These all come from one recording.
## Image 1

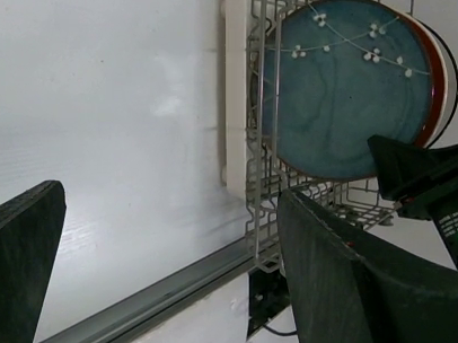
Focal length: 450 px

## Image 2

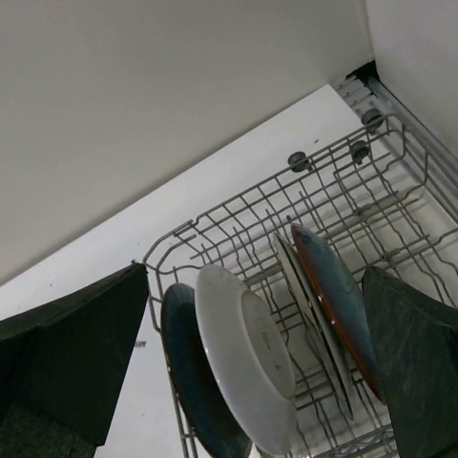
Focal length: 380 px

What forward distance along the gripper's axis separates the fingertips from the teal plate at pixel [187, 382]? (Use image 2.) 2.0 cm
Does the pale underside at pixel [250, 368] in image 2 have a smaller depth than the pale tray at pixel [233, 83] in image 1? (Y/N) Y
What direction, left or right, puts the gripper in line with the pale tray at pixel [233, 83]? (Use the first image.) Right
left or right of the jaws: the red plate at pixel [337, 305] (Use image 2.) Right
